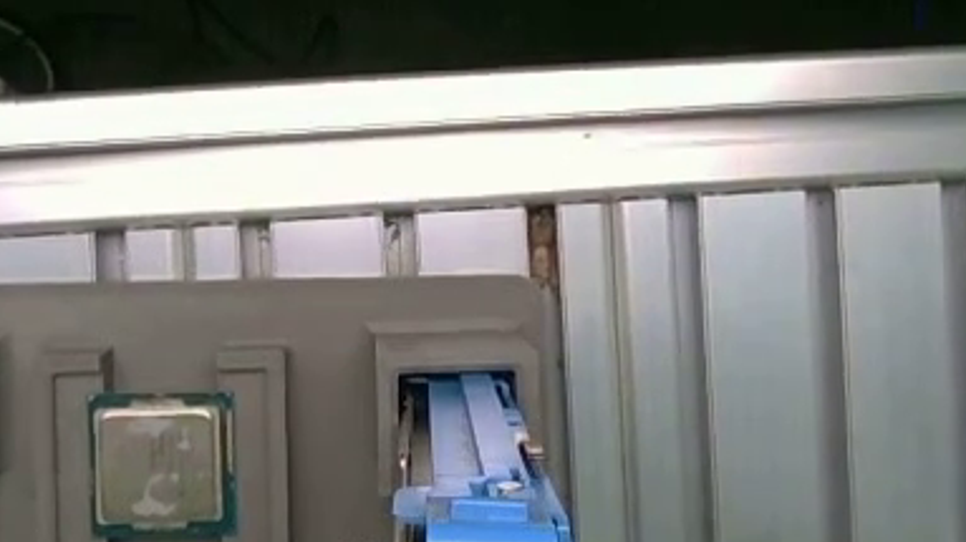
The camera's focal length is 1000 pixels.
can see the ribbed metal table:
1
pixel of the grey tray:
<271, 326>
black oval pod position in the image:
no black oval pod visible
